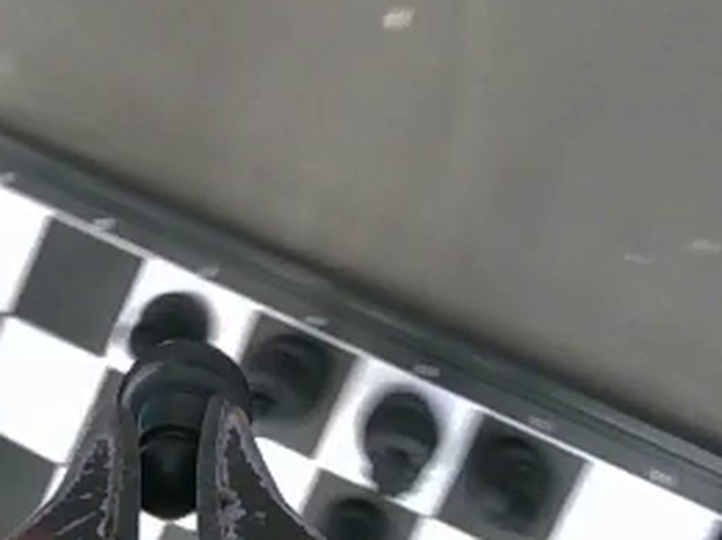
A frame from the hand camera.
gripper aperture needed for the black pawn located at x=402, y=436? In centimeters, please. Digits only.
2.0
